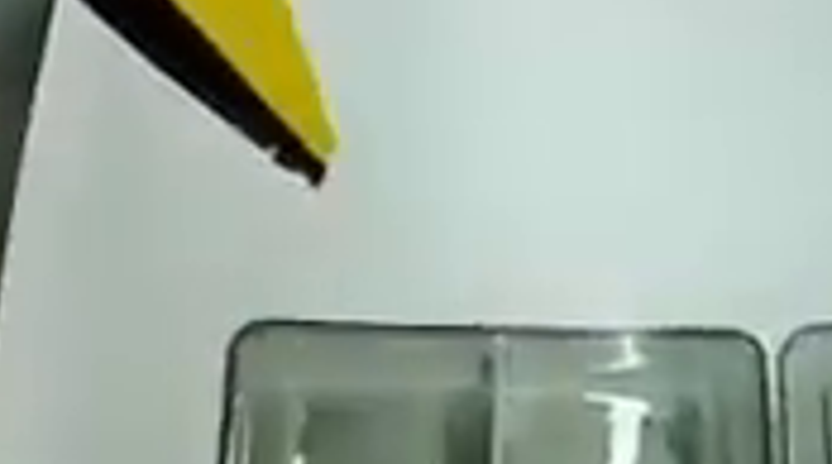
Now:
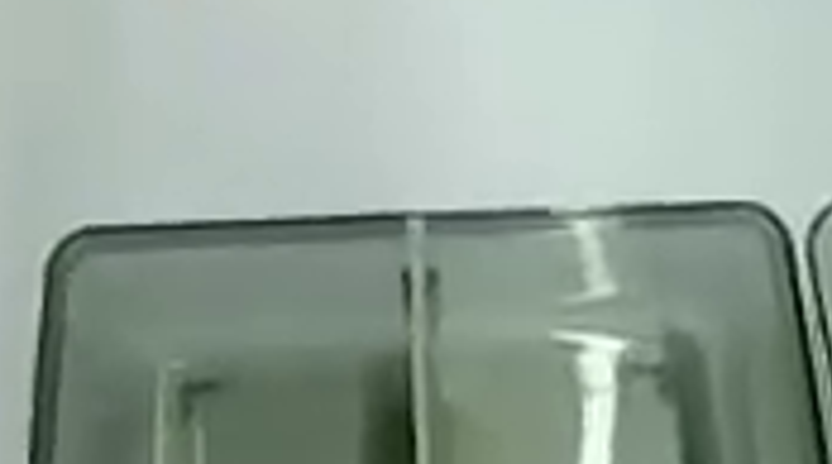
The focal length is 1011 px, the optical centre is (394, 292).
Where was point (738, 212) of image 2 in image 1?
[728, 336]
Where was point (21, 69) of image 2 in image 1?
[167, 144]
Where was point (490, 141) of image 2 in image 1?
[550, 235]
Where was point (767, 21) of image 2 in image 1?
[781, 139]
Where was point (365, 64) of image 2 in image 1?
[454, 163]
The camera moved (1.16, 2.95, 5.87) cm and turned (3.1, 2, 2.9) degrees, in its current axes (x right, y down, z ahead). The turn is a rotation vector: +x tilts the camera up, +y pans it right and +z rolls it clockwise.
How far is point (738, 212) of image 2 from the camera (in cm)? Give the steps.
Same point in image 1: (728, 336)
Lens distortion: too large to triangulate
Depth by eye ≈ 15.1 cm
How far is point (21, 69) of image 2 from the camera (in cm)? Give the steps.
Same point in image 1: (167, 144)
Lens distortion: too large to triangulate
Depth by eye ≈ 22.5 cm
